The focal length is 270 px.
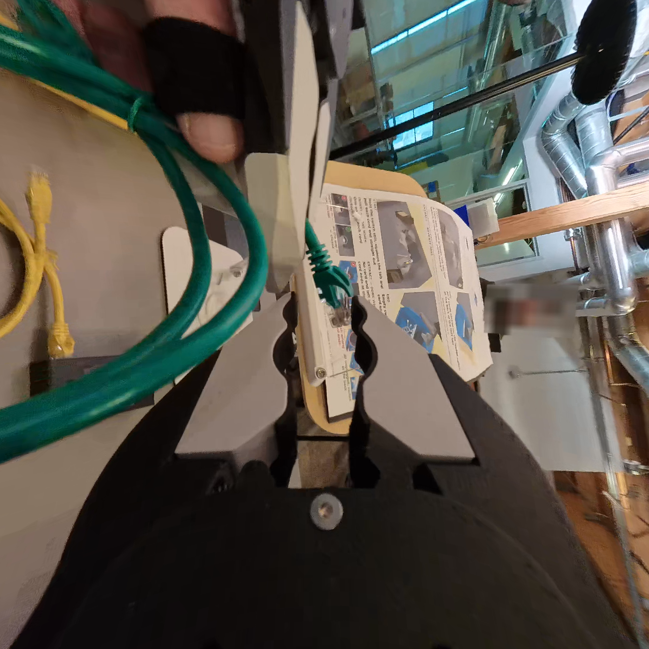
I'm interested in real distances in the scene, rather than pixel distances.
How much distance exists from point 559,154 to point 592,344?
230.7 cm

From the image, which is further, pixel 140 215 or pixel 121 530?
pixel 140 215

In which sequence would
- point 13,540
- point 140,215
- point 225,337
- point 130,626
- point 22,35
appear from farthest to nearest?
point 140,215 > point 13,540 > point 22,35 > point 225,337 > point 130,626

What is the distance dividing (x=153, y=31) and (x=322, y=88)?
0.232 feet

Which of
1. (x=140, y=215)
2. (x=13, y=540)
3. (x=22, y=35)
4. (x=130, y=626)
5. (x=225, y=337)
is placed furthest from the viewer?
(x=140, y=215)

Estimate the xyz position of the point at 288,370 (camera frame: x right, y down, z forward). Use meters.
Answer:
(-0.148, 0.191, 1.129)

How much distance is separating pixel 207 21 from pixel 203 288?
0.08m

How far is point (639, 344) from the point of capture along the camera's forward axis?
2539 mm

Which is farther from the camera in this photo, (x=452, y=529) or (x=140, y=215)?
(x=140, y=215)

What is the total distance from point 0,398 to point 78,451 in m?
0.07

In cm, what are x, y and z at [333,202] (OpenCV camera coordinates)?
(1.1, -15.4, 34.5)

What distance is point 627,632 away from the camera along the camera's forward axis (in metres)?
4.14

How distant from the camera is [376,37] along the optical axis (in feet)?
14.00

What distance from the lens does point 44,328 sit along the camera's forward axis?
224 mm

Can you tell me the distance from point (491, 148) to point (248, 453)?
567.5 cm

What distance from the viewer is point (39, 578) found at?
0.20 m

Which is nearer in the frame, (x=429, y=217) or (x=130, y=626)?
(x=130, y=626)

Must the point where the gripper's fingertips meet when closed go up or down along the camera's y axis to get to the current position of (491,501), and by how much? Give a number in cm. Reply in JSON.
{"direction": "down", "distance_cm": 5.1}

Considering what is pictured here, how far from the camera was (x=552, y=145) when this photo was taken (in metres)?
2.83

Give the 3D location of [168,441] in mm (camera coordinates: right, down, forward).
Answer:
(-37, 28, 65)

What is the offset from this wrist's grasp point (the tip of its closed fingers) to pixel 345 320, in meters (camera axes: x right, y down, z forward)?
(0.025, 0.010, 0.178)

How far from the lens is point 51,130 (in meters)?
0.25

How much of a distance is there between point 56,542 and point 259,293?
0.29 metres

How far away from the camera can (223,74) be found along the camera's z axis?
0.08m

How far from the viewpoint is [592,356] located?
3404 millimetres

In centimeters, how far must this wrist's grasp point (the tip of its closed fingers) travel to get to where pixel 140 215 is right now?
29.4

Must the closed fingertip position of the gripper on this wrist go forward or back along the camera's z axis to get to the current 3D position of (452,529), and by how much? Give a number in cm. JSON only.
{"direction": "back", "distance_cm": 10.5}
